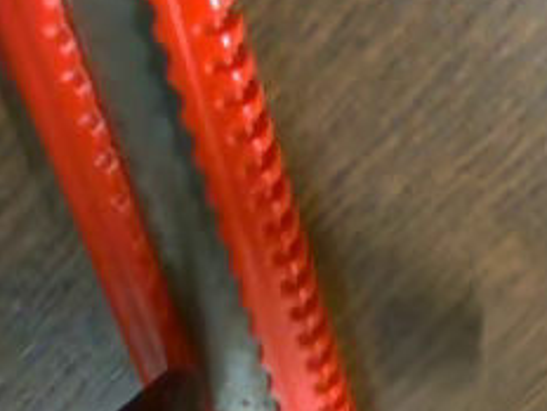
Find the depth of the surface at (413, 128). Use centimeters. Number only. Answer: 9.2
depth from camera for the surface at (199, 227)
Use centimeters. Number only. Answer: 9.5
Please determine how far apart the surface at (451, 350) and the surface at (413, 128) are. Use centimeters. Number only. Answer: 3.5
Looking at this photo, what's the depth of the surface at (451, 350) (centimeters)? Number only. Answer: 10.8
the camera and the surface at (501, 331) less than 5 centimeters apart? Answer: nope
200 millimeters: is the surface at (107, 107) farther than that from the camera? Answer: nope
